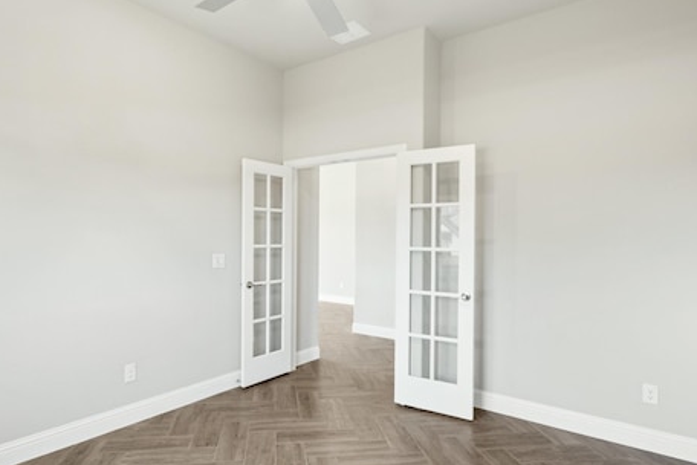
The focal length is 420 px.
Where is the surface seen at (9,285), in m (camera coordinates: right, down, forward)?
(-2.07, 0.33, 2.49)

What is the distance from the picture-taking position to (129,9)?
10.4ft

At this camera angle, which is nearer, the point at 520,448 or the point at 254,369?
the point at 520,448

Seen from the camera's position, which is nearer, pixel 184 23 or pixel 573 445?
pixel 573 445

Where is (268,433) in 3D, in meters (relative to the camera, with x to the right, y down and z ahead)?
(-0.59, 1.47, 2.99)

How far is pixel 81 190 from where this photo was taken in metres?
2.86

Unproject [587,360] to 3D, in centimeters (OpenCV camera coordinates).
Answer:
(173, 93, 308)

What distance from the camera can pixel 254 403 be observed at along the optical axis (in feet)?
11.6

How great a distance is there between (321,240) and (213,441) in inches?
251

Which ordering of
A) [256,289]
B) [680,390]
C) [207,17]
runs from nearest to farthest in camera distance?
[680,390] → [207,17] → [256,289]

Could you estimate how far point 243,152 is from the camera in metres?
4.03

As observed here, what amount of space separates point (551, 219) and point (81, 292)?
3445 mm

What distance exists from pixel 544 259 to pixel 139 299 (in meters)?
3.13

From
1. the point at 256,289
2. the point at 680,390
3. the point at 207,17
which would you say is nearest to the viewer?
the point at 680,390

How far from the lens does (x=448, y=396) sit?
3355mm

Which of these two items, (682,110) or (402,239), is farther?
(402,239)

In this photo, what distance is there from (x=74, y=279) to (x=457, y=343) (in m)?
2.85

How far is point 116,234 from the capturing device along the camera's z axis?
305 cm

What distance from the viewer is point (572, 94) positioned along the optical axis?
3.21m

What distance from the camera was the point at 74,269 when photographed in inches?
110

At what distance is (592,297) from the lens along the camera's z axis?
3077mm

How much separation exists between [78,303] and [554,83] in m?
3.81

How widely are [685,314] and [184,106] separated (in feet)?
13.0
